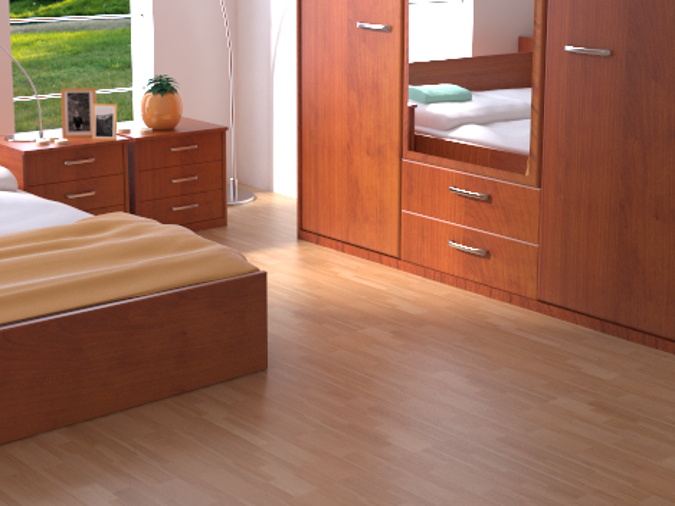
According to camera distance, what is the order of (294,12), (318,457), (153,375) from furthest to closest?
(294,12) → (153,375) → (318,457)

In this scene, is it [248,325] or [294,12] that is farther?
[294,12]

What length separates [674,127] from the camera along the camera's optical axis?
3.73 meters

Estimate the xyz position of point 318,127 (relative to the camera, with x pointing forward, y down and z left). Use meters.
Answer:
(5.04, -0.50, 0.07)

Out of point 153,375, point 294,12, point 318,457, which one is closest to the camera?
point 318,457

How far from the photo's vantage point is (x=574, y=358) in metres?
3.85

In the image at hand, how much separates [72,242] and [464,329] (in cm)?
125

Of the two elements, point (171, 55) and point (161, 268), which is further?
point (171, 55)

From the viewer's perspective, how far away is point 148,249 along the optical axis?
3.81 metres

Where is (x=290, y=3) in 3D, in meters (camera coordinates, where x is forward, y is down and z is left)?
(5.80, -1.14, 0.22)

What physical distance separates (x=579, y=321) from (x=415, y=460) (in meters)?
1.19

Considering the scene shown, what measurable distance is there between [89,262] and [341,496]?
1145mm

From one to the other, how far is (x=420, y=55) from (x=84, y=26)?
3584 millimetres

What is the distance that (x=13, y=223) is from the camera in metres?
4.28

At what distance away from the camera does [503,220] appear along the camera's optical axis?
4.36 m

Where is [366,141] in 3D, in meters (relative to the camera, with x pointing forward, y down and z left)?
(4.84, -0.42, -0.11)

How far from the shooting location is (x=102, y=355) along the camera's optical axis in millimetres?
3417

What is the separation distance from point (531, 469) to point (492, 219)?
1447mm

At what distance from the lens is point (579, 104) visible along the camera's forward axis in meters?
4.00

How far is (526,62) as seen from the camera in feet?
13.6

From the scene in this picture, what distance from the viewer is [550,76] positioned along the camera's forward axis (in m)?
4.07

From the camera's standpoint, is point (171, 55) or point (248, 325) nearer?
point (248, 325)

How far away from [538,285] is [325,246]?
3.72 ft
